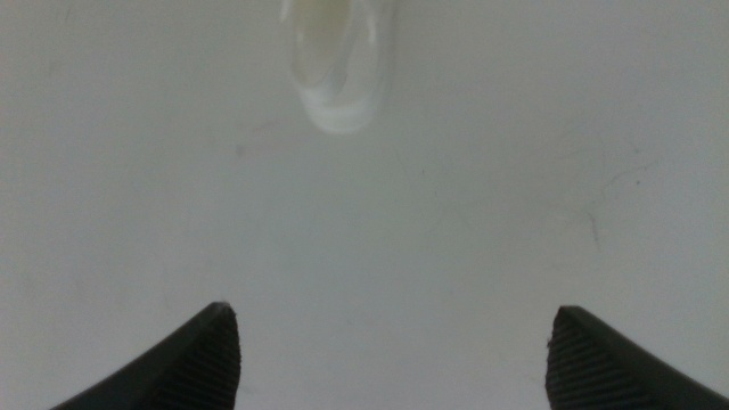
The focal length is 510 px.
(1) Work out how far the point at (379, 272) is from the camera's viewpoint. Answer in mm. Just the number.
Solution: 261
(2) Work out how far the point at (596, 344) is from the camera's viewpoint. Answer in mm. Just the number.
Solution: 97
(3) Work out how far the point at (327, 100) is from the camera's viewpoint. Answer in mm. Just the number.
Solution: 258
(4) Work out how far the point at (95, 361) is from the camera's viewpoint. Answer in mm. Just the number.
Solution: 313
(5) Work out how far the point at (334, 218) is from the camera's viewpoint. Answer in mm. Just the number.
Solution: 266
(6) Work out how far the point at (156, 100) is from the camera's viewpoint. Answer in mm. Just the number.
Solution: 291
